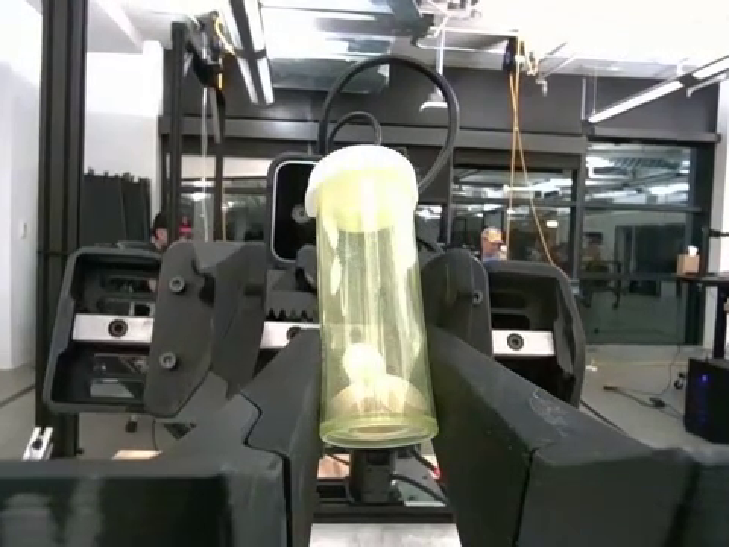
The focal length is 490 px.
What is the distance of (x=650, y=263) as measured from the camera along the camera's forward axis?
4.614 meters

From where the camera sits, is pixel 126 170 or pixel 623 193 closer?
pixel 126 170

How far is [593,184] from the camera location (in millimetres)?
4498

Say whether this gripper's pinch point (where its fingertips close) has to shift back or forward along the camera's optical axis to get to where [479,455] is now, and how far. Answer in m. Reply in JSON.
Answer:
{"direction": "back", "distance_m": 0.030}

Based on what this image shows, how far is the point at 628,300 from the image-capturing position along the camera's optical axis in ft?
15.139

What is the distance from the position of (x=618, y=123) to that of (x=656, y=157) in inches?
19.16

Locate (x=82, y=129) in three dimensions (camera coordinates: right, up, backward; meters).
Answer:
(-0.314, 0.160, -0.525)

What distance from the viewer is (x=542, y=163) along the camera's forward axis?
14.182ft

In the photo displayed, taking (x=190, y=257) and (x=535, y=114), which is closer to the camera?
(x=190, y=257)

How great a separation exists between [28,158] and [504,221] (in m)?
3.838

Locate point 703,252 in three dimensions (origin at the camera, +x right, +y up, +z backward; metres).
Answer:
(2.529, 0.154, -3.818)

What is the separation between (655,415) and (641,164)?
7.833ft

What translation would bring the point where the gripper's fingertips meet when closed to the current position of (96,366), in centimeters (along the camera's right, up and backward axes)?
(-9.8, -1.6, -5.8)

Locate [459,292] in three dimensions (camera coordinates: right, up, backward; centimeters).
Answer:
(2.2, -0.4, -11.5)

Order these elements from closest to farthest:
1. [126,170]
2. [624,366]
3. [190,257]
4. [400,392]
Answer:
[400,392]
[190,257]
[126,170]
[624,366]

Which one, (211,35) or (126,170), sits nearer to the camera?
(211,35)

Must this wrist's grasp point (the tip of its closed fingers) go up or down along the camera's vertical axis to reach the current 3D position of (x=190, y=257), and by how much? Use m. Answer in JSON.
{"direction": "up", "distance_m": 0.023}

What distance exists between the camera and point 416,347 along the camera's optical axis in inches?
3.73

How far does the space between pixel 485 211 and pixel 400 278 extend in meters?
4.341

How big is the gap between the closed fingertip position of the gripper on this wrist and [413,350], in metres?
0.018

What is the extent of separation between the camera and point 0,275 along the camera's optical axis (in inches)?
133.75

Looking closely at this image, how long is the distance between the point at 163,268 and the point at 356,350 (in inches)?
3.90

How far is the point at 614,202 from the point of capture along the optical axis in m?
4.536

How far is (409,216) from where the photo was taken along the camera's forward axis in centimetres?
10.7

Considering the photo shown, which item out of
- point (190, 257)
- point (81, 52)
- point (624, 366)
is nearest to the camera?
point (190, 257)

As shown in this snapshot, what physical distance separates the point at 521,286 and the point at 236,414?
15.1 cm

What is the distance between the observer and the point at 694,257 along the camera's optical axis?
3641mm
